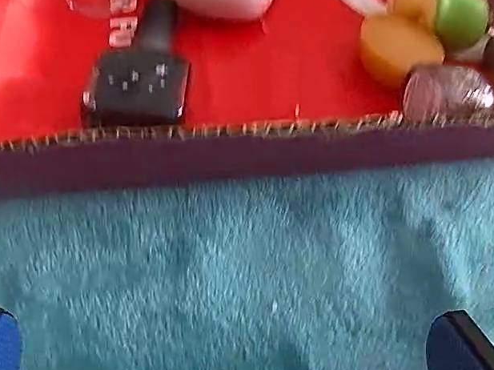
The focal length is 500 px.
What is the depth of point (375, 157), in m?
0.16
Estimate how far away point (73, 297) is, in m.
0.14
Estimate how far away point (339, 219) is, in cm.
16.0
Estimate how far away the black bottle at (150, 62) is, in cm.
17.4
